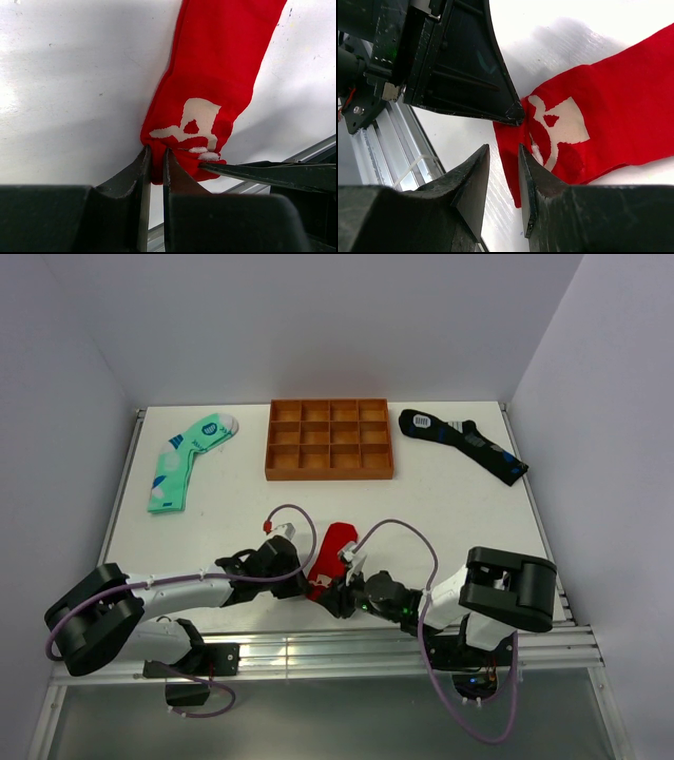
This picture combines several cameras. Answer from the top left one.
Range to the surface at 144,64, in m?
0.127 metres
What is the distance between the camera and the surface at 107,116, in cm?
12.9 centimetres
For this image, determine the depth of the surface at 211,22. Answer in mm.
135 millimetres
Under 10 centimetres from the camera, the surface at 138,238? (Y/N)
Y
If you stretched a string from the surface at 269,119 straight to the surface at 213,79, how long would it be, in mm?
110 millimetres
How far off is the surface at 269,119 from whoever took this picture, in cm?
22.4 centimetres
